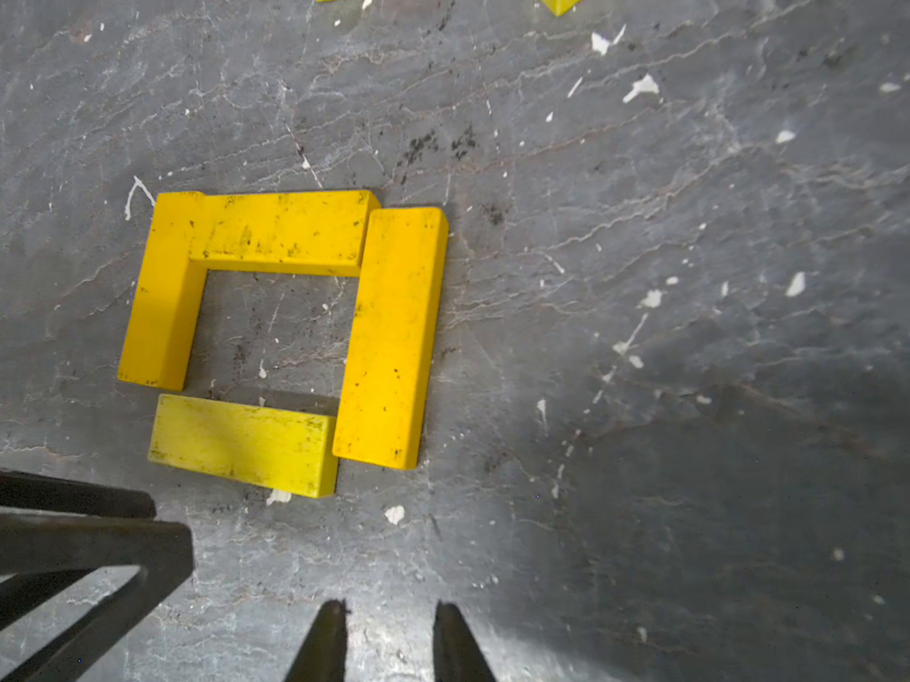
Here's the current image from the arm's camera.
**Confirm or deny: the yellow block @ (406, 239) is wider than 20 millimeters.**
Yes

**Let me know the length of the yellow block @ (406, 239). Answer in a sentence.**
A ruler laid along the yellow block @ (406, 239) would read about 88 millimeters.

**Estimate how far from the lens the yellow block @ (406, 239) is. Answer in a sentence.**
From the lens, the yellow block @ (406, 239) is about 159 millimeters away.

